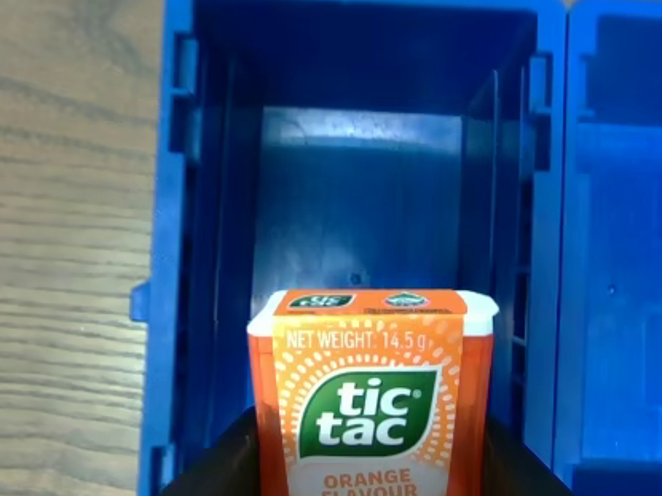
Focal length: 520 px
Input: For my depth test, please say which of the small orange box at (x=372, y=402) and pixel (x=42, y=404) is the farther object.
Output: Pixel (x=42, y=404)
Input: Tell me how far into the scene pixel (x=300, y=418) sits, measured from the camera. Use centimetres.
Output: 8.0 cm
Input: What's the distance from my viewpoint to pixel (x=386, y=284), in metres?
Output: 0.196 m
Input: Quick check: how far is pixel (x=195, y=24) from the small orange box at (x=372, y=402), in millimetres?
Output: 99 mm
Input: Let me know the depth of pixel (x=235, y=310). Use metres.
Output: 0.174 m
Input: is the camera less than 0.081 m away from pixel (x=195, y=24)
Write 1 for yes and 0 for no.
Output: 0
